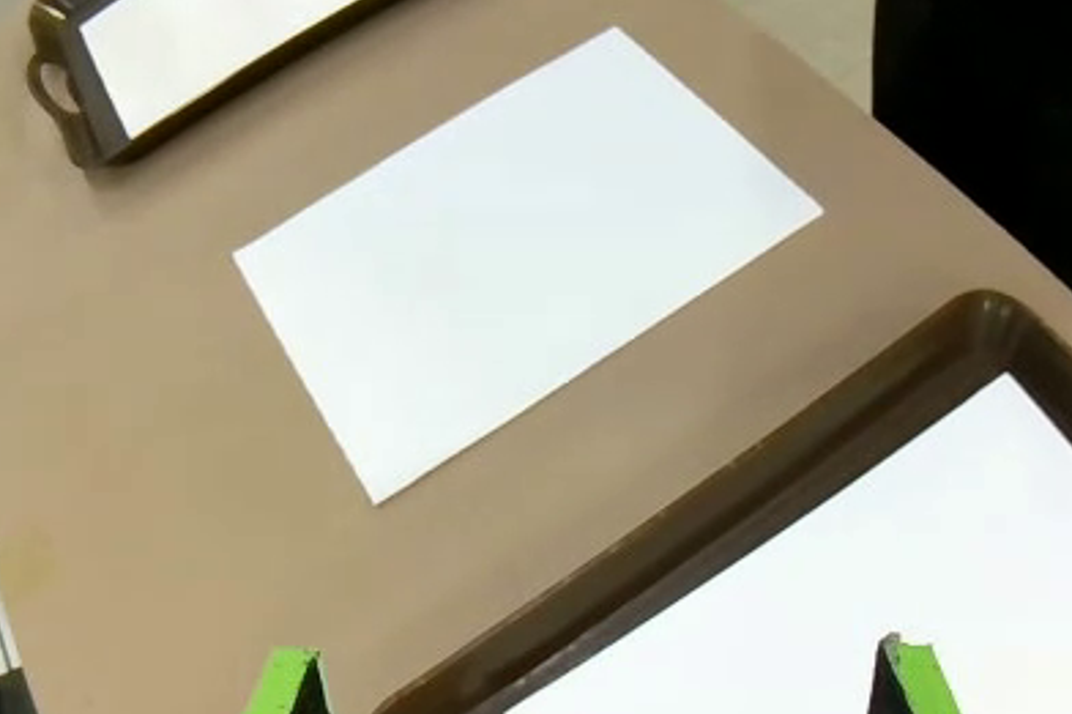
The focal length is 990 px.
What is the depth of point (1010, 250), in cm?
51.7
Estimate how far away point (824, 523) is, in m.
0.454
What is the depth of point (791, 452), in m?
0.460
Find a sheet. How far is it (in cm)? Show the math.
Position in the image: (510, 250)
Endpoints: (305, 379), (718, 116)
Size in the image = √((718 - 305)² + (379 - 116)²) = 490 px
True size ≈ 29.3 cm
Distance = focal length × true size / size in the image = 990 × 29.3 / 490 = 59.2 cm
